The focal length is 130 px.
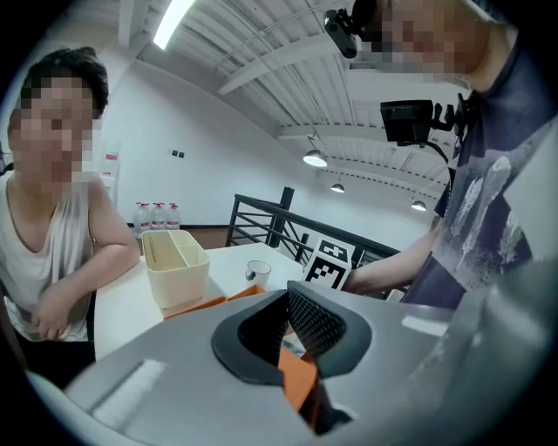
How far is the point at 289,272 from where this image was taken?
0.591m

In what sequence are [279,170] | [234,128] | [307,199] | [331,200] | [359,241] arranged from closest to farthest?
[359,241], [234,128], [279,170], [331,200], [307,199]

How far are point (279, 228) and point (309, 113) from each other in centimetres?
251.3

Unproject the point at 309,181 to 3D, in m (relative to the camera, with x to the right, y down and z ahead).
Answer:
(1.070, -1.522, 4.750)

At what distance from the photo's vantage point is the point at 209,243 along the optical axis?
7.076ft

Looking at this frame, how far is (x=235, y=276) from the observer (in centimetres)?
44.7

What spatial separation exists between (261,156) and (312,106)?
157.3 cm

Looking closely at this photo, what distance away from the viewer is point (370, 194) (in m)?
3.765

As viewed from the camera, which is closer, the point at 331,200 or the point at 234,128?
the point at 234,128

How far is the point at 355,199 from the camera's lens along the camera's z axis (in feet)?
13.114

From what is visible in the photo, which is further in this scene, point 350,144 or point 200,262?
point 350,144

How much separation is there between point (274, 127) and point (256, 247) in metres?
3.354

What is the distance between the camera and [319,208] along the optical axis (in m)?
4.536

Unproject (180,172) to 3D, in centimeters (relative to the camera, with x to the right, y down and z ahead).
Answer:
(-171.3, -85.0, 187.3)

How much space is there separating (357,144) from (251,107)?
2.641 meters

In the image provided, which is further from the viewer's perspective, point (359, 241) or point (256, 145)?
point (256, 145)

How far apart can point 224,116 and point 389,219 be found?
16.787ft

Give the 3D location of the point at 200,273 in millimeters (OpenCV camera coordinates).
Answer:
(-182, 119, 263)

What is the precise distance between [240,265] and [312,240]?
380.0 cm

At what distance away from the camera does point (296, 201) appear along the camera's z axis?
14.795ft

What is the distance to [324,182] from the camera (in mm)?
4535

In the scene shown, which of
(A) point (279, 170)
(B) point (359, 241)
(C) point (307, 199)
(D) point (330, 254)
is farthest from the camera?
(C) point (307, 199)

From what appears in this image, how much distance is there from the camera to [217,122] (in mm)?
2010
